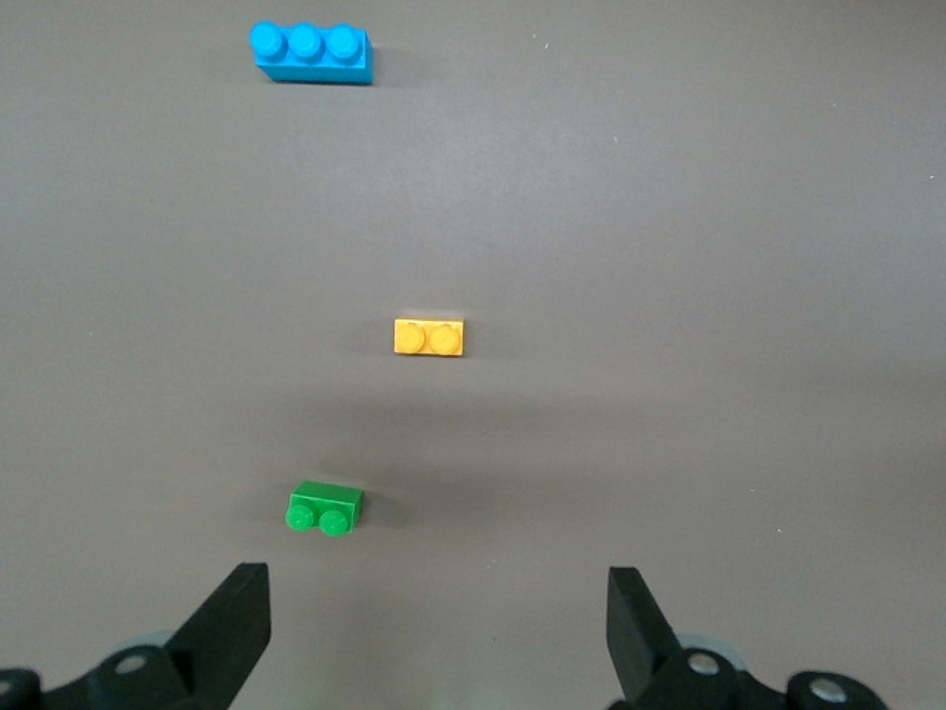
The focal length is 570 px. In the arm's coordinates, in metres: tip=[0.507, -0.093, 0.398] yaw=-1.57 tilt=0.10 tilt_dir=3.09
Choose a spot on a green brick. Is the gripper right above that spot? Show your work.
Green brick: pixel (327, 506)
Going straight down, the gripper lands at: (468, 347)
Offset right in the picture ≈ -0.136 m
Offset up in the picture ≈ -0.142 m
Picture right, in the arm's axes = (cos(yaw), sin(yaw)) = (cos(-1.57), sin(-1.57)) = (0.001, -1.000)
Picture up, in the arm's axes = (-sin(yaw), cos(yaw)) = (1.000, 0.001)
Move = offset right × picture right + offset up × picture up = -0.136 × (0.001, -1.000) + (-0.142) × (1.000, 0.001) = (-0.142, 0.136) m
Target = tip + move = (0.507, -0.093) + (-0.142, 0.136) = (0.365, 0.043) m
Length of the move = √((-0.142)² + 0.136²) = 0.197 m
Lined up (within 0.02 m)? 0.197 ≥ 0.02, so no
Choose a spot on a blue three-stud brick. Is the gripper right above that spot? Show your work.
Blue three-stud brick: pixel (306, 52)
Going straight down, the gripper lands at: (468, 347)
Offset right in the picture ≈ -0.123 m
Offset up in the picture ≈ 0.250 m
Picture right, in the arm's axes = (cos(yaw), sin(yaw)) = (cos(-1.57), sin(-1.57)) = (0.001, -1.000)
Picture up, in the arm's axes = (-sin(yaw), cos(yaw)) = (1.000, 0.001)
Move = offset right × picture right + offset up × picture up = -0.123 × (0.001, -1.000) + 0.250 × (1.000, 0.001) = (0.250, 0.123) m
Target = tip + move = (0.507, -0.093) + (0.250, 0.123) = (0.757, 0.030) m
Length of the move = √(0.250² + 0.123²) = 0.279 m
Lined up (within 0.02 m)? 0.279 ≥ 0.02, so no
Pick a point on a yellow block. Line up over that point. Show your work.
Yellow block: pixel (419, 336)
Going straight down, the gripper lands at: (468, 347)
Offset right in the picture ≈ -0.045 m
Offset up in the picture ≈ 0.016 m
Picture right, in the arm's axes = (cos(yaw), sin(yaw)) = (cos(-1.57), sin(-1.57)) = (0.001, -1.000)
Picture up, in the arm's axes = (-sin(yaw), cos(yaw)) = (1.000, 0.001)
Move = offset right × picture right + offset up × picture up = -0.045 × (0.001, -1.000) + 0.016 × (1.000, 0.001) = (0.016, 0.045) m
Target = tip + move = (0.507, -0.093) + (0.016, 0.045) = (0.523, -0.048) m
Length of the move = √(0.016² + 0.045²) = 0.048 m
Lined up to begin with (within 0.02 m)? 0.048 ≥ 0.02, so no
